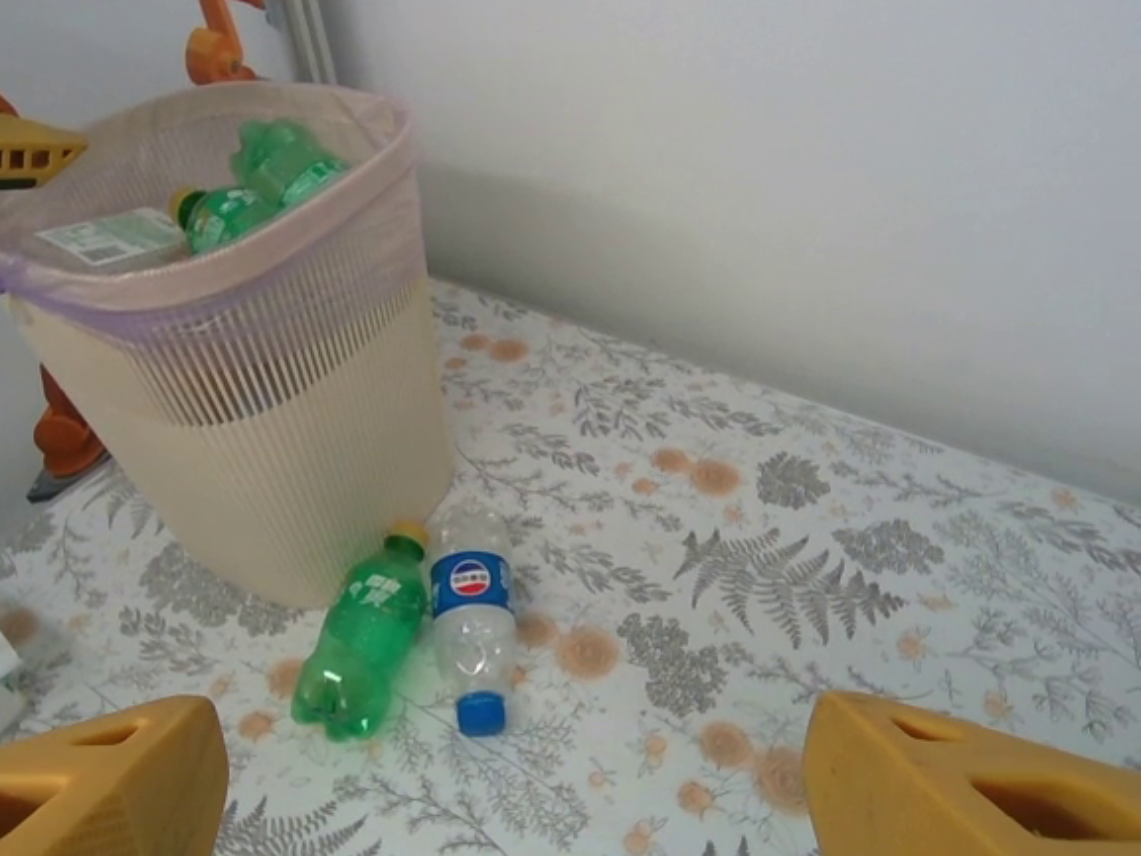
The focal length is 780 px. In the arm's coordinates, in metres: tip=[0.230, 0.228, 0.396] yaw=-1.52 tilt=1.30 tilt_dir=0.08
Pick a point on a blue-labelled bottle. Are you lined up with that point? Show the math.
Blue-labelled bottle: at (469, 615)
Where the gripper would land, going straight down: below the picture
Offset right in the picture ≈ -0.061 m
Offset up in the picture ≈ 0.258 m
Picture right, in the arm's axes = (cos(yaw), sin(yaw)) = (cos(-1.52), sin(-1.52)) = (0.051, -0.999)
Picture up, in the arm's axes = (-sin(yaw), cos(yaw)) = (0.999, 0.051)
Move = offset right · picture right + offset up · picture up = -0.061 · (0.051, -0.999) + 0.258 · (0.999, 0.051) = (0.255, 0.074) m
New position = tip + move = (0.230, 0.228) + (0.255, 0.074) = (0.485, 0.302) m
Length of the move = √(0.255² + 0.074²) = 0.266 m
Lined up (within 0.02 m)? 0.266 ≥ 0.02, so no
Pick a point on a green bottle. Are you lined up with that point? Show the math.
Green bottle: at (356, 661)
Where the gripper would land, going straight down: below the picture
Offset right in the picture ≈ -0.132 m
Offset up in the picture ≈ 0.232 m
Picture right, in the arm's axes = (cos(yaw), sin(yaw)) = (cos(-1.52), sin(-1.52)) = (0.051, -0.999)
Picture up, in the arm's axes = (-sin(yaw), cos(yaw)) = (0.999, 0.051)
Move = offset right · picture right + offset up · picture up = -0.132 · (0.051, -0.999) + 0.232 · (0.999, 0.051) = (0.225, 0.144) m
New position = tip + move = (0.230, 0.228) + (0.225, 0.144) = (0.455, 0.372) m
Length of the move = √(0.225² + 0.144²) = 0.267 m
Lined up (within 0.02 m)? 0.267 ≥ 0.02, so no
